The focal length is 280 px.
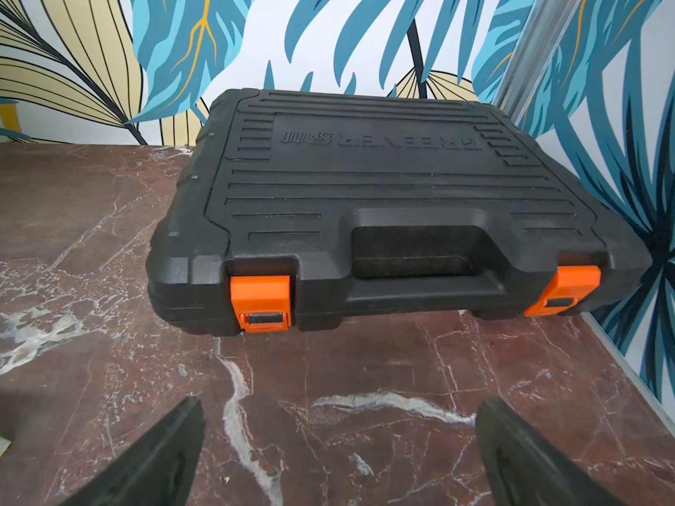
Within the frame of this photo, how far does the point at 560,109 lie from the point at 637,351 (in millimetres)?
271

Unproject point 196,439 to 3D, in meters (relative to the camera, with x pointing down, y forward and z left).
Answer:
(0.056, 0.093, 0.045)

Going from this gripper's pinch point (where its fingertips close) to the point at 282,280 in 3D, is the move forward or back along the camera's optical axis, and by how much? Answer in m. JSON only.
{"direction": "forward", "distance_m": 0.084}

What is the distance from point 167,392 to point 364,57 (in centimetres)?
40.3

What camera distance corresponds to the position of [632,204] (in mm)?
281

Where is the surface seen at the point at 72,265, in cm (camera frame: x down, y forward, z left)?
(1.0, 25.1, 23.2)

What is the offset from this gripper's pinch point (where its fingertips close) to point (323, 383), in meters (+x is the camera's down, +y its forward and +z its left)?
(0.038, 0.110, 0.011)

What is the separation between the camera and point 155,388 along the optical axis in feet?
0.639

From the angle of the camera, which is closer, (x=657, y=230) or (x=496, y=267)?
(x=496, y=267)

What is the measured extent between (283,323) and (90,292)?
0.170 m

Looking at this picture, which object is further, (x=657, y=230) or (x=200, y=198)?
(x=657, y=230)

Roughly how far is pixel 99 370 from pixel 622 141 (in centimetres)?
50.1

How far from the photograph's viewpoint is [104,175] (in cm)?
33.4

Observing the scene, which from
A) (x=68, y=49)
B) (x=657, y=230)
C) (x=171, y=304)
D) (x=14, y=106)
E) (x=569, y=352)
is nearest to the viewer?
(x=171, y=304)

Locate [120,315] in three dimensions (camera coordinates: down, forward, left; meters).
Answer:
(0.046, 0.226, 0.171)

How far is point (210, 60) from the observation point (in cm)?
35.5

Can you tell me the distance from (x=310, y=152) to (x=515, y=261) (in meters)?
0.184

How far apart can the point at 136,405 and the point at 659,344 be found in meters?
0.440

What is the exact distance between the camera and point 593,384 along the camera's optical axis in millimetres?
223

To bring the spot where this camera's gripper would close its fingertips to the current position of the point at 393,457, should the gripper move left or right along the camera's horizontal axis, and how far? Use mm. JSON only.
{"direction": "right", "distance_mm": 34}

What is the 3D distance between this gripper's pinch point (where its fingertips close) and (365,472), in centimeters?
11.0

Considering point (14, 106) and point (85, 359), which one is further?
point (14, 106)

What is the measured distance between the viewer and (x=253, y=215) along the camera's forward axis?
7.74 inches

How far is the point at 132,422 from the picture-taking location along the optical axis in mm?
181

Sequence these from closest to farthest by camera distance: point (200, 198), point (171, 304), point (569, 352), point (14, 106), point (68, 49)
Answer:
1. point (171, 304)
2. point (200, 198)
3. point (569, 352)
4. point (68, 49)
5. point (14, 106)

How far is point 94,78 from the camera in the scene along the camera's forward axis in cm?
35.3

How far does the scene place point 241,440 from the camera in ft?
0.591
